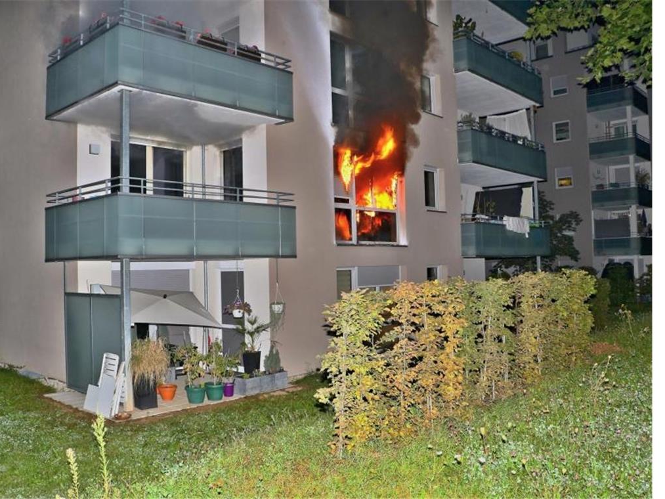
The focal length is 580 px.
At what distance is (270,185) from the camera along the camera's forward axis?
14820 millimetres

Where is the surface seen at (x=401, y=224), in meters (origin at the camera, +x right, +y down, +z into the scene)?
(2.22, -0.79, 18.71)

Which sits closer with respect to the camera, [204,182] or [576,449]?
[576,449]

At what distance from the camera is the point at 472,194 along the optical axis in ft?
84.3

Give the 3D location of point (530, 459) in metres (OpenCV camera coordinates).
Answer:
(2.23, 2.36, 6.58)

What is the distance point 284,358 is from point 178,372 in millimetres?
2950

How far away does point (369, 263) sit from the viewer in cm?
1723

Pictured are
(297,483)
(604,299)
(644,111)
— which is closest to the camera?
(297,483)

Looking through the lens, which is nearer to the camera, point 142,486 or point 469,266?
point 142,486

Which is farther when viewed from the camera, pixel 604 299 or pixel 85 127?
pixel 604 299

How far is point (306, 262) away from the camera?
50.9 ft

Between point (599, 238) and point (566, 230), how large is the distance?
230 centimetres

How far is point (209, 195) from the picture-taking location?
53.6 feet

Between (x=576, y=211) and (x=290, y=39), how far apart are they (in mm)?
25580

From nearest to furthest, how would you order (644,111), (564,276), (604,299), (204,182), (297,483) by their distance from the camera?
(297,483) < (564,276) < (204,182) < (604,299) < (644,111)

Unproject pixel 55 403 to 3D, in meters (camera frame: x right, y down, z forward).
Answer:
(-5.98, 3.32, 12.37)

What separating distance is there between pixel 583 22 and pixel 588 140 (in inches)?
910

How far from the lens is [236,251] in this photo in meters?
13.1

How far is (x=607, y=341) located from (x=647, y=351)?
2.22 metres

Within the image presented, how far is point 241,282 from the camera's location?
1567cm

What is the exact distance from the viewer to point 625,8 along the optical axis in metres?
12.0

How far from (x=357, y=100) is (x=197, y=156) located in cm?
509

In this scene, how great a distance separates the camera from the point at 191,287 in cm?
1662
